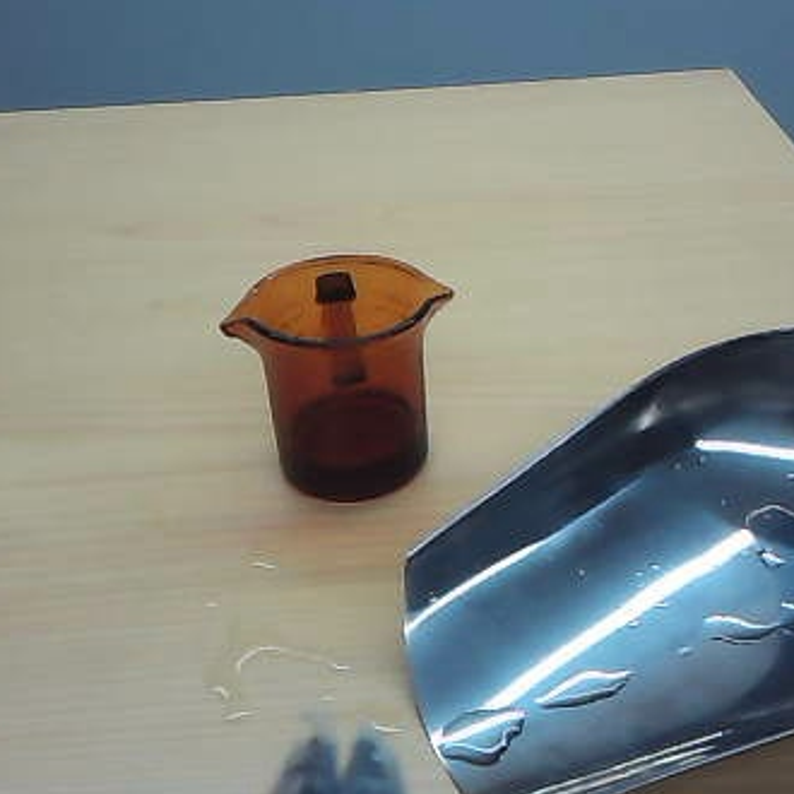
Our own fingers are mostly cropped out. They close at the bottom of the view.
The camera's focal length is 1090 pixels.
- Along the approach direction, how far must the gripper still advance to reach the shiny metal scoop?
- 6.4 in.
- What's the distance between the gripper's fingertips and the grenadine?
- 9.7 in.
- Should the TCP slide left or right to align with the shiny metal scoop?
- Right.
